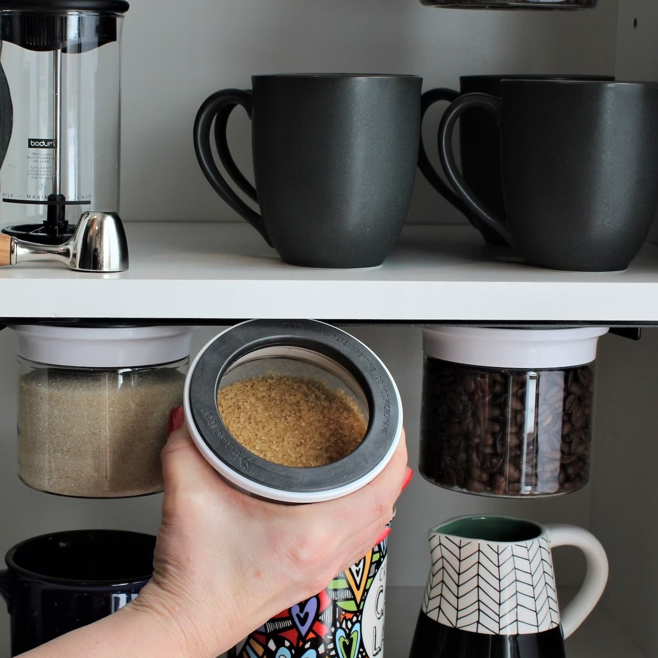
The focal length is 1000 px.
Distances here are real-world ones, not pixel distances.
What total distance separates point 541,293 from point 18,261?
341 mm

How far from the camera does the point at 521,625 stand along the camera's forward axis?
0.74 metres

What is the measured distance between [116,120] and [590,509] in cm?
60

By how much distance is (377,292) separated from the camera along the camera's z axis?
632 millimetres

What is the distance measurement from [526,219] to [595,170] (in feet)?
0.19

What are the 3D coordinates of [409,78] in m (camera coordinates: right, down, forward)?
(0.05, -0.17, 0.66)

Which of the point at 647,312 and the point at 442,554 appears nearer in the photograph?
the point at 647,312

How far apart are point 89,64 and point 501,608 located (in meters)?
0.50

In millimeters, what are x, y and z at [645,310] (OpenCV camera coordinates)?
(204, -12, 643)

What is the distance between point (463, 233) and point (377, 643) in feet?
1.20

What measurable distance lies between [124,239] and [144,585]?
0.84 feet

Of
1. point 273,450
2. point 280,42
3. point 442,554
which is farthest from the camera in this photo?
point 280,42

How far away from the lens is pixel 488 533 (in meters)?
0.82

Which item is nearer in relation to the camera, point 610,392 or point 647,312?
point 647,312

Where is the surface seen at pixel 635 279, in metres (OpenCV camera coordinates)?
(0.20, -0.03, 0.66)

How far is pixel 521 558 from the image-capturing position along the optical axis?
74 centimetres

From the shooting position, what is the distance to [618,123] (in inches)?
25.5

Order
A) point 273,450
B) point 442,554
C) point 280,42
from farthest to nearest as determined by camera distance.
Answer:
point 280,42, point 442,554, point 273,450

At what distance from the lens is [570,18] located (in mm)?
936

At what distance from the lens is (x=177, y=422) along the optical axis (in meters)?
0.68

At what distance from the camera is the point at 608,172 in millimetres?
653

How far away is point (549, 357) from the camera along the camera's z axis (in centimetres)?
71

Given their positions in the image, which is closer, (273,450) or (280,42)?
(273,450)
